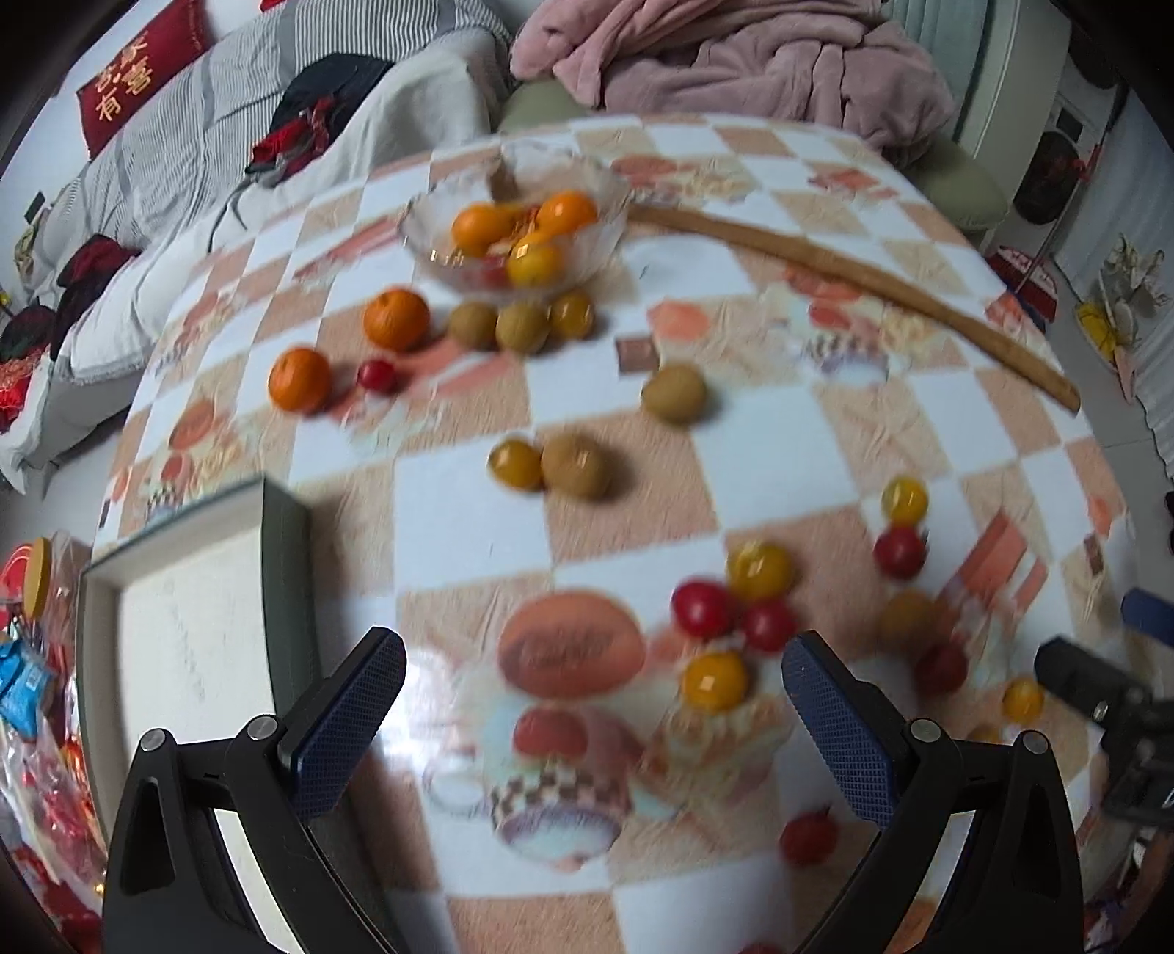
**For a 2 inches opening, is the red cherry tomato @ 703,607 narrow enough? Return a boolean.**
True

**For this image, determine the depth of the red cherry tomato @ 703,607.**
5.6 inches

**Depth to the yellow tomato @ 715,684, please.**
5.3 inches

